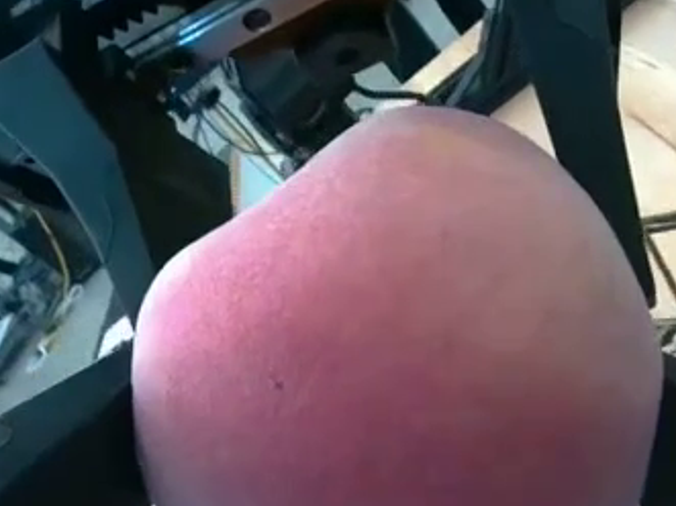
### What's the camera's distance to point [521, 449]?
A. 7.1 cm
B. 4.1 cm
A

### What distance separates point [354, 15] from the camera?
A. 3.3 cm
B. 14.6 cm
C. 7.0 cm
B

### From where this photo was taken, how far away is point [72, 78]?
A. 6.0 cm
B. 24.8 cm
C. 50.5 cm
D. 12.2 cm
D

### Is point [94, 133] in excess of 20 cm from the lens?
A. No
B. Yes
A

